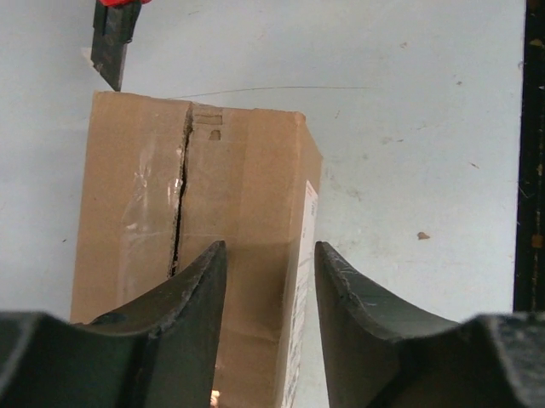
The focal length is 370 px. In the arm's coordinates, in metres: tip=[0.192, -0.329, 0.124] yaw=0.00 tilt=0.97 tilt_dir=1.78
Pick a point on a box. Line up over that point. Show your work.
Box: pixel (203, 172)
Going straight down, the gripper lands at: (270, 248)
Error right in the image: about -0.028 m
Error up in the image: about 0.032 m
Image right, in the arm's axes = (cos(yaw), sin(yaw)) = (cos(0.00), sin(0.00)) = (1.000, 0.000)
Image up, in the arm's axes = (-sin(yaw), cos(yaw)) = (0.000, 1.000)
Move = error right * image right + error up * image up = -0.028 * (1.000, 0.000) + 0.032 * (0.000, 1.000) = (-0.028, 0.032) m
Target = tip + move = (0.192, -0.329) + (-0.028, 0.032) = (0.164, -0.297) m
Distance to move = sqrt((-0.028)^2 + 0.032^2) = 0.043 m
Already lined up (within 0.02 m)? 0.043 >= 0.02, so no
